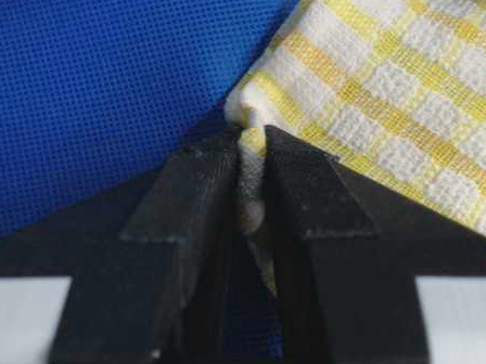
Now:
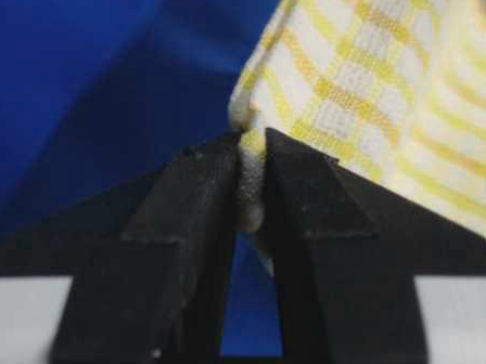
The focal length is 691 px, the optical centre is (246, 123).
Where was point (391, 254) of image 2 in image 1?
on the gripper
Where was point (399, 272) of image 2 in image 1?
on the gripper
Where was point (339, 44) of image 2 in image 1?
moved
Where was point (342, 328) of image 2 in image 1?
on the gripper
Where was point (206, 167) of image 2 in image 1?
on the gripper
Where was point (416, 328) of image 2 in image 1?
on the gripper
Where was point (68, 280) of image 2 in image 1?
on the gripper
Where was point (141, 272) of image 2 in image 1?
on the gripper
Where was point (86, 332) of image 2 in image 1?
on the gripper
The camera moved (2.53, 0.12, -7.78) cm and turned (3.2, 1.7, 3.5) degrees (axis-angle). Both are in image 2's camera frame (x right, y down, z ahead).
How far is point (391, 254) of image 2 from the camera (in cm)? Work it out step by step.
Same point in image 1: it moves with the camera, so can't triangulate
Depth ≈ 9.0 cm
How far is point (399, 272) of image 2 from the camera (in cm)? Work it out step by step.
Same point in image 1: it moves with the camera, so can't triangulate
Depth ≈ 8.6 cm
